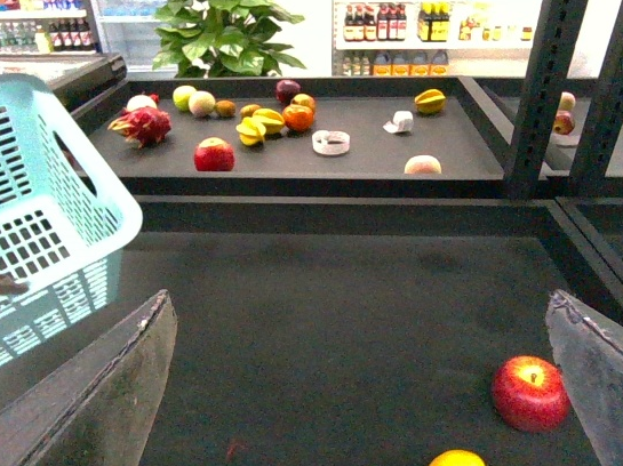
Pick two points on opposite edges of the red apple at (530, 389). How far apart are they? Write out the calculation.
Physical size ≈ 8.1 cm
Opposite edges: (530, 355), (530, 432)
Apparent size = 432 - 355 = 77 px
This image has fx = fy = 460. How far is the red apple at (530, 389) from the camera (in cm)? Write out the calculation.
Distance from the camera = focal length * physical size / apparent size = 460 * 8.1 / 77 = 48.4 cm
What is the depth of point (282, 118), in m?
1.299
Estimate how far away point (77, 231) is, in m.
0.582
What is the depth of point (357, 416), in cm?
54.0
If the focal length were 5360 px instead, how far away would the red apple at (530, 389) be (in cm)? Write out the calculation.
Distance from the camera = focal length * physical size / apparent size = 5360 * 8.1 / 77 = 563.8 cm
